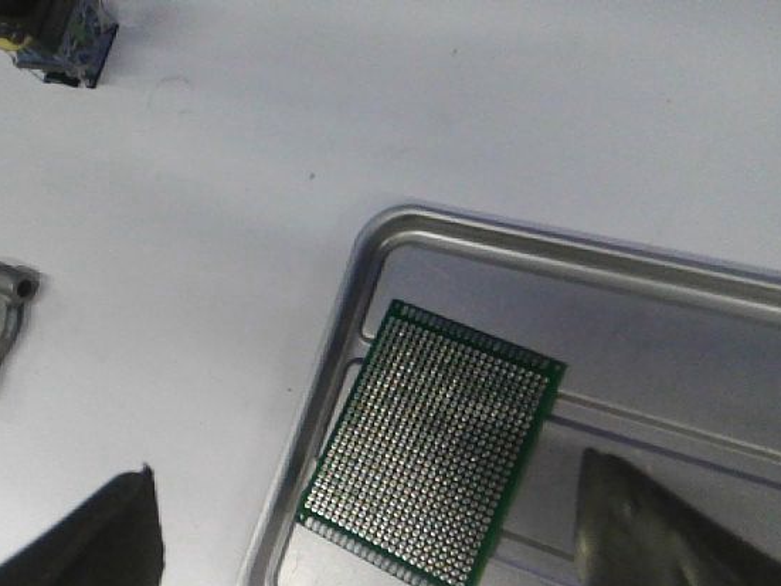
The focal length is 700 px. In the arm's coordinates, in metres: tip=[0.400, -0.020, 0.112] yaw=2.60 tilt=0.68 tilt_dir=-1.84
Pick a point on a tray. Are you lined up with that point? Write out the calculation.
Tray: pixel (688, 354)
Where the gripper would land if lowered straight down: (445, 525)
Error right in the image ≈ 0.075 m
Error up in the image ≈ 0.048 m
Image right, in the arm's axes = (cos(yaw), sin(yaw)) = (cos(2.60), sin(2.60)) = (-0.857, 0.516)
Image up, in the arm's axes = (-sin(yaw), cos(yaw)) = (-0.516, -0.857)
Move = error right × image right + error up × image up = 0.075 × (-0.857, 0.516) + 0.048 × (-0.516, -0.857) = (-0.089, -0.002) m
Target = tip + move = (0.400, -0.020) + (-0.089, -0.002) = (0.311, -0.022) m
Distance to move = √((-0.089)² + (-0.002)²) = 0.089 m
Lined up (within 0.02 m)? 0.089 ≥ 0.02, so no
